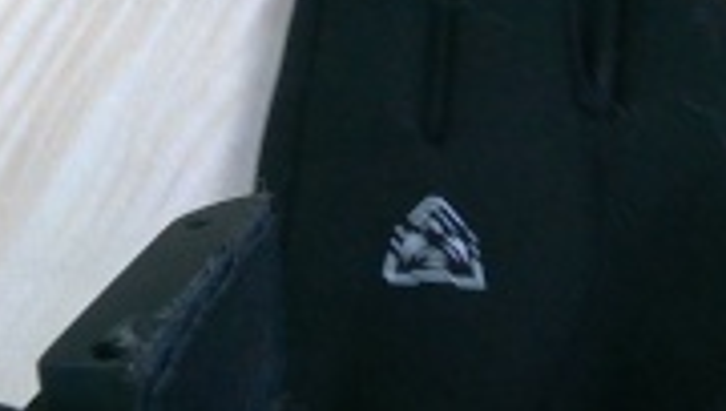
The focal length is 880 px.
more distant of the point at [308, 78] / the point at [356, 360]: the point at [308, 78]
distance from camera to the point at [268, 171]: 17 cm
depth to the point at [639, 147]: 16 cm
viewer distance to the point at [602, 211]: 16 cm
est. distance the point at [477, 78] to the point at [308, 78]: 3 cm
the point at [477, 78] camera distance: 17 cm
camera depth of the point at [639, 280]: 15 cm
